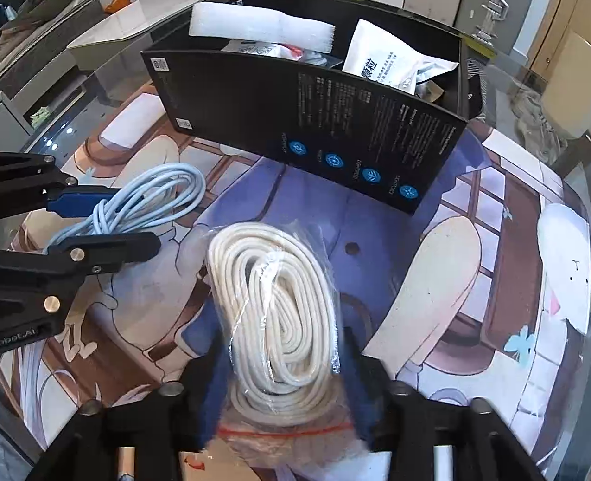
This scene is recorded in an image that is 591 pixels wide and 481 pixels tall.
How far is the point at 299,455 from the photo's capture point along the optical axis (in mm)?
101

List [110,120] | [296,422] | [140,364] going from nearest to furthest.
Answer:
[296,422]
[140,364]
[110,120]

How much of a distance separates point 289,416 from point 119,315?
0.103 metres

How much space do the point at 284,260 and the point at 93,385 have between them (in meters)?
0.126

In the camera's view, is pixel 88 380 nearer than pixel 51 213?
Yes

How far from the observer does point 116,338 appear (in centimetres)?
12.4

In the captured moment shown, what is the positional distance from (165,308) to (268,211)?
75 millimetres

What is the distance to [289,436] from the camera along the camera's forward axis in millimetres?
105

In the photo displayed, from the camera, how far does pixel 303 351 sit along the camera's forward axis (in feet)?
0.343

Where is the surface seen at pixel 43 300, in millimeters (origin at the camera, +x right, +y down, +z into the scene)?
(-97, 20, 76)

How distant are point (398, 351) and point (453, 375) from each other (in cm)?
3.4

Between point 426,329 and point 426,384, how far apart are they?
2.7 centimetres

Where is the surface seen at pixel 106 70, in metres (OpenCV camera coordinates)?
(-0.254, -0.242, 0.274)

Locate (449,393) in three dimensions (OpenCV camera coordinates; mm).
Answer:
(78, 73, 111)

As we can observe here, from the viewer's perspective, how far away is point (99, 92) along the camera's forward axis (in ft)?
0.836

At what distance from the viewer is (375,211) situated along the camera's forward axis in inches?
6.07

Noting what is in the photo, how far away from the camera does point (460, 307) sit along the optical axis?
0.426 ft

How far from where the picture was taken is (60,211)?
120mm

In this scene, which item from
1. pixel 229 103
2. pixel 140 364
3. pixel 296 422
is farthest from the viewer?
pixel 229 103

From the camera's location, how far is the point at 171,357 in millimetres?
121

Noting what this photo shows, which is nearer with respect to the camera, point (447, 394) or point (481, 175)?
point (447, 394)

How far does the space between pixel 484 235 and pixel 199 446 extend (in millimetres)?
179

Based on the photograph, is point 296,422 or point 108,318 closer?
point 296,422
